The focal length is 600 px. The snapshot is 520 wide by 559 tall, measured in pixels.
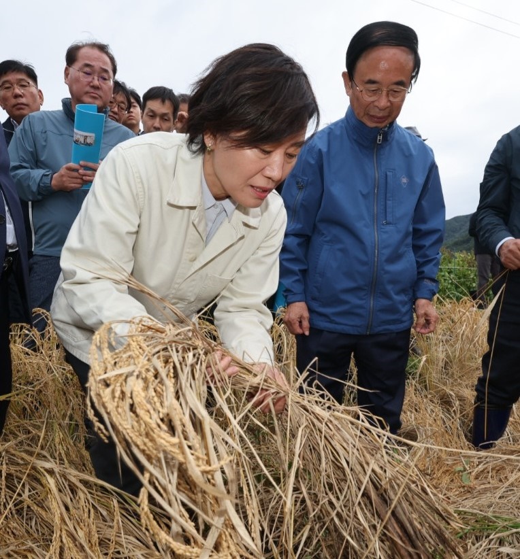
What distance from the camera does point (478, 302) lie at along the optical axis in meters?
4.96

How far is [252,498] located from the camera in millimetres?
1109

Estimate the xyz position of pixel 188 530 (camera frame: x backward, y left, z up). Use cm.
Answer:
(-94, 11, -39)

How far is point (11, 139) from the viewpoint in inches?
124

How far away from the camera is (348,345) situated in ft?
7.49

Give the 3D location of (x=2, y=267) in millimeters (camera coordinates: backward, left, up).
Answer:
(-1723, 736, 34)

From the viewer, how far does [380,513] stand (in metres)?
1.23

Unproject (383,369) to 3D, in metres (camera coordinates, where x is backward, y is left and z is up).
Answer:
(-2.31, -0.47, -0.35)

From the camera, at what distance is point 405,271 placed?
88.8 inches

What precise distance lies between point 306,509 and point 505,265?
1.39m

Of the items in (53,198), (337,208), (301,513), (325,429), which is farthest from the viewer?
(53,198)

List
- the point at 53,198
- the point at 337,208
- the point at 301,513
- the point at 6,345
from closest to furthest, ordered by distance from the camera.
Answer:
the point at 301,513
the point at 6,345
the point at 337,208
the point at 53,198

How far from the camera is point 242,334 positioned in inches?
61.8

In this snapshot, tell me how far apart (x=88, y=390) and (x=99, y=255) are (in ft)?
1.25

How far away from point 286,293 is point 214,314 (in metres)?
0.61

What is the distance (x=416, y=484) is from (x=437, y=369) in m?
2.45

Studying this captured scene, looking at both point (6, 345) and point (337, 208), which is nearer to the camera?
point (6, 345)

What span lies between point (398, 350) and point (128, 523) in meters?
1.20

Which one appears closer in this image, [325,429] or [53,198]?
[325,429]

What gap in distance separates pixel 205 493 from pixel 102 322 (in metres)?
0.46

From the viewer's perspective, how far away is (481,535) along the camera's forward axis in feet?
5.51

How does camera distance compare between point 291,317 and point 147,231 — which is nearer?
point 147,231

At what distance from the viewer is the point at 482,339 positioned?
415 cm
